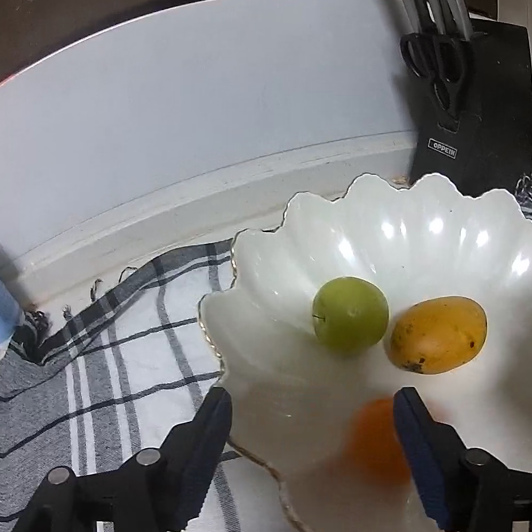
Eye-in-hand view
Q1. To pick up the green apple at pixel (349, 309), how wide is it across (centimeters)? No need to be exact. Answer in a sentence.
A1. The physical width of the green apple at pixel (349, 309) comes out to 5 centimeters.

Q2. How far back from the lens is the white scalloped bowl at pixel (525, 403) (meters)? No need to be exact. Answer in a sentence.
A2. The white scalloped bowl at pixel (525, 403) has a depth from the camera of 0.18 meters.

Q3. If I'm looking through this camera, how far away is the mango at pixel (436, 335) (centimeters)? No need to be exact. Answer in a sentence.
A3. The z-distance from the camera to the mango at pixel (436, 335) is 18 centimeters.

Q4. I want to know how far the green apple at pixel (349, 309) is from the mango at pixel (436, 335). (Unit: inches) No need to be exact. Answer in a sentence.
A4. The 3D distance between the green apple at pixel (349, 309) and the mango at pixel (436, 335) comes to 2 inches.

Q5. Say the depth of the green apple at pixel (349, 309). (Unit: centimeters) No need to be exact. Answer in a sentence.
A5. Along the camera's viewing axis, the green apple at pixel (349, 309) is 19 centimeters out.

